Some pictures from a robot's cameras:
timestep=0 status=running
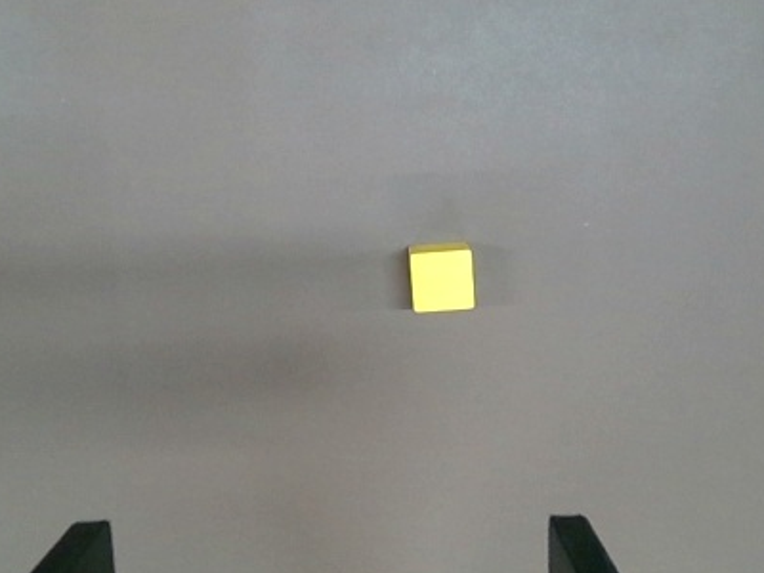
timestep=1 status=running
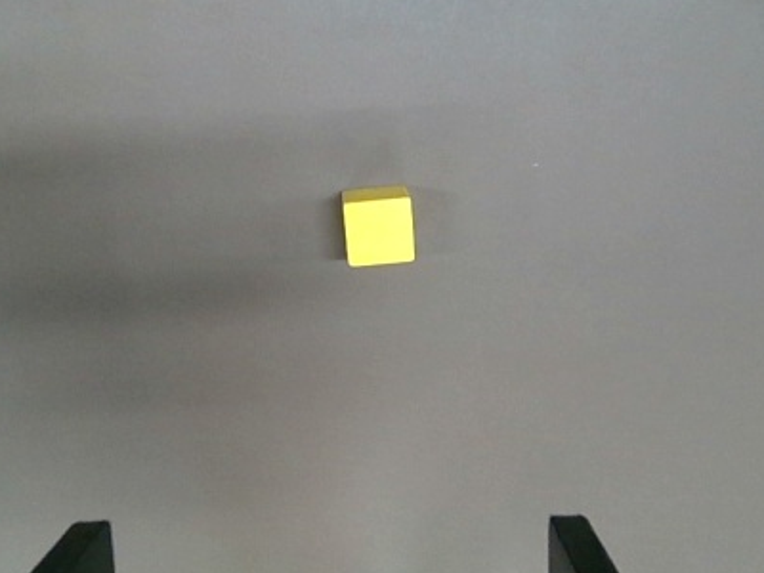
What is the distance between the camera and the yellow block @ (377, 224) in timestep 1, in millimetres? 539
